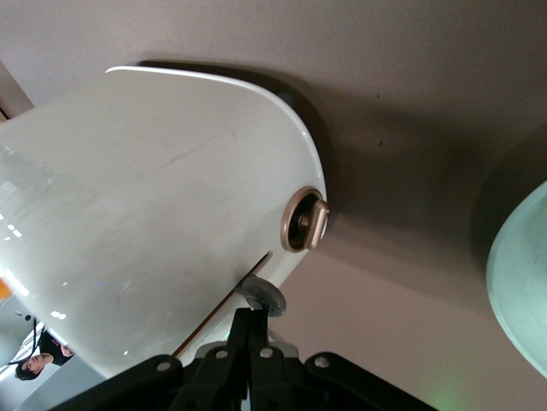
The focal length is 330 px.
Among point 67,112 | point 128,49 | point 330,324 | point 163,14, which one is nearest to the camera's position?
point 67,112

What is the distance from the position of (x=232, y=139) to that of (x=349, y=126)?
0.07 metres

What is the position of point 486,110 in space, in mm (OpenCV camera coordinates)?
(88, -40, 138)

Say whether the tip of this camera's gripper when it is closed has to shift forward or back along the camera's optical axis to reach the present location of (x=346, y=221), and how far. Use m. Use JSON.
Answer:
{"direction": "forward", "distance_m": 0.082}

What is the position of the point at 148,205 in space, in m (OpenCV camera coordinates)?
(-0.053, 0.000, 0.135)

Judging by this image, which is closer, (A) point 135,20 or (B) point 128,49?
(A) point 135,20

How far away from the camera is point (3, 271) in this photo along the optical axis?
0.409 ft

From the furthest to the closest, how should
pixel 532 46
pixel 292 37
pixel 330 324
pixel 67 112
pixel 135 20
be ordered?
pixel 330 324 > pixel 135 20 > pixel 67 112 > pixel 292 37 > pixel 532 46

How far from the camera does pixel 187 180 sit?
0.14 meters

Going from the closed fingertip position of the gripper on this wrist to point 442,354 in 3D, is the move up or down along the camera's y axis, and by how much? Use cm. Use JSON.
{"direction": "down", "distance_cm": 6.8}

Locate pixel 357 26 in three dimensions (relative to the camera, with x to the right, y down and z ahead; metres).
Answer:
(0.036, -0.082, 0.148)

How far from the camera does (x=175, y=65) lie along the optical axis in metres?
0.25

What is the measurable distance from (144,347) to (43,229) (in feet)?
0.20

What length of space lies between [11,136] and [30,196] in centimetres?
7.1

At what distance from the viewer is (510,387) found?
24.1cm

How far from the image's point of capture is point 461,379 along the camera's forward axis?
0.901ft

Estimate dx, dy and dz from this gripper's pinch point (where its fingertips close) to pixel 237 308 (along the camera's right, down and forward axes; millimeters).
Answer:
(-10, -3, 8)

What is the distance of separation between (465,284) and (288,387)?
16.8cm

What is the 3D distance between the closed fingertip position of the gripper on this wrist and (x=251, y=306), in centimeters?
0.9

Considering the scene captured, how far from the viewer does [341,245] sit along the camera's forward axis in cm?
25.9

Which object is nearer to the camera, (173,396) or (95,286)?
(173,396)

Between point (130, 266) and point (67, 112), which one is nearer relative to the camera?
point (130, 266)

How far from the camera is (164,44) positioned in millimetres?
238

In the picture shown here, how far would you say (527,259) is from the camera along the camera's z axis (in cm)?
15.5

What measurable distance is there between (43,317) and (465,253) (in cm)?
20.8

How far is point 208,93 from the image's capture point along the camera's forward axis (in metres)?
0.19

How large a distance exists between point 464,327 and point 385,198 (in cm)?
11.6
